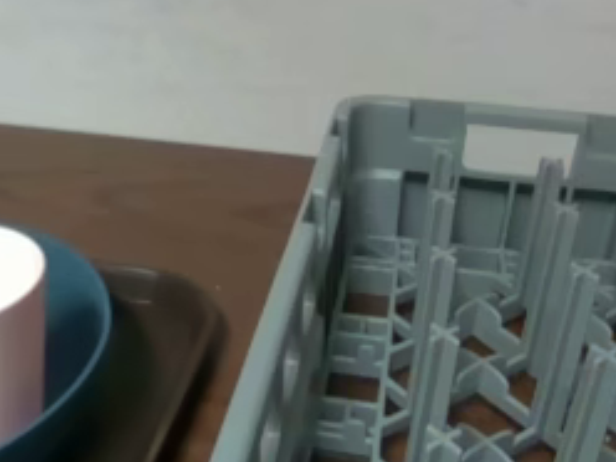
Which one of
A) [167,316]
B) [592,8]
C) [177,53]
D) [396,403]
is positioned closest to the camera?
[396,403]

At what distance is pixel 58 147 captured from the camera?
0.62m

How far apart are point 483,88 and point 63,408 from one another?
398 millimetres

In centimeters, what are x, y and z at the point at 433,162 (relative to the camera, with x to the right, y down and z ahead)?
(7.1, -3.9, 46.6)

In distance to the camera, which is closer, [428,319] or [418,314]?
[428,319]

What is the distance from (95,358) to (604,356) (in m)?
0.19

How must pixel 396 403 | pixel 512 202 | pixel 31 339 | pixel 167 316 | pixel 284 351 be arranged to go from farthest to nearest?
pixel 512 202
pixel 167 316
pixel 396 403
pixel 31 339
pixel 284 351

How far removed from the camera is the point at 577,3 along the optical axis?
1.811ft

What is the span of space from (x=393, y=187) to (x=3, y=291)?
24.0 cm

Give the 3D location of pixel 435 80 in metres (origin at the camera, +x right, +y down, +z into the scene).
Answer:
(0.091, -0.107, 0.590)

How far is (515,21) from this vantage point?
56.3cm

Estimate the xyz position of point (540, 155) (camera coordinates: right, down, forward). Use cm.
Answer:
(14.4, -4.7, 51.3)

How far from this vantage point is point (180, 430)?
355 mm

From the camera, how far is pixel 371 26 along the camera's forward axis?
0.58 metres

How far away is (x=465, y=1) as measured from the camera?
56.4cm

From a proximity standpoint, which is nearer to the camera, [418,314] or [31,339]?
[31,339]

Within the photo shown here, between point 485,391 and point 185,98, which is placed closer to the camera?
point 485,391

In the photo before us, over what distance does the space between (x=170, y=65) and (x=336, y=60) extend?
0.421 feet

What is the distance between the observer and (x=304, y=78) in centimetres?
60.6

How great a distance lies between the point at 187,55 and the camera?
0.61m

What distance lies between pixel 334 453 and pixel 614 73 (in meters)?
0.36

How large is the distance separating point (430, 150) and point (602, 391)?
0.21 m

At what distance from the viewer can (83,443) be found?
34.1 cm
